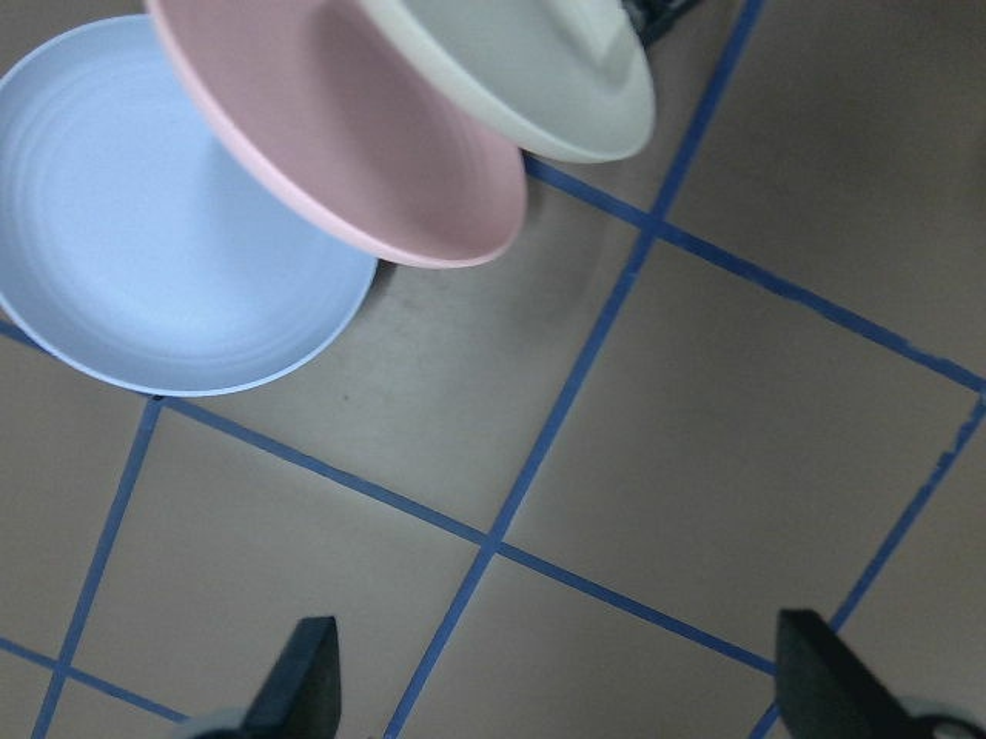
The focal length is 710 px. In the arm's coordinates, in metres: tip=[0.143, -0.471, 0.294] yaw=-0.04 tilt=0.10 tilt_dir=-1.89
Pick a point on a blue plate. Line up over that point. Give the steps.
Blue plate: at (156, 248)
Where the gripper would land: (532, 359)
Offset right in the image ≈ -0.212 m
Offset up in the image ≈ 0.078 m
Image right, in the arm's axes = (cos(yaw), sin(yaw)) = (cos(-0.04), sin(-0.04)) = (0.999, -0.040)
Image up, in the arm's axes = (-sin(yaw), cos(yaw)) = (0.040, 0.999)
Move = offset right × image right + offset up × image up = -0.212 × (0.999, -0.040) + 0.078 × (0.040, 0.999) = (-0.209, 0.086) m
Goal = tip + move = (0.143, -0.471) + (-0.209, 0.086) = (-0.066, -0.385) m
Length of the move = √((-0.209)² + 0.086²) = 0.226 m
Already lined up (within 0.02 m)? 0.226 ≥ 0.02, so no
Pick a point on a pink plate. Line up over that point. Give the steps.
Pink plate: at (341, 139)
Where the gripper would land: (532, 359)
Offset right in the image ≈ -0.084 m
Offset up in the image ≈ 0.126 m
Image right, in the arm's axes = (cos(yaw), sin(yaw)) = (cos(-0.04), sin(-0.04)) = (0.999, -0.040)
Image up, in the arm's axes = (-sin(yaw), cos(yaw)) = (0.040, 0.999)
Move = offset right × image right + offset up × image up = -0.084 × (0.999, -0.040) + 0.126 × (0.040, 0.999) = (-0.079, 0.129) m
Goal = tip + move = (0.143, -0.471) + (-0.079, 0.129) = (0.064, -0.342) m
Length of the move = √((-0.079)² + 0.129²) = 0.151 m
Already lined up (within 0.02 m)? 0.151 ≥ 0.02, so no
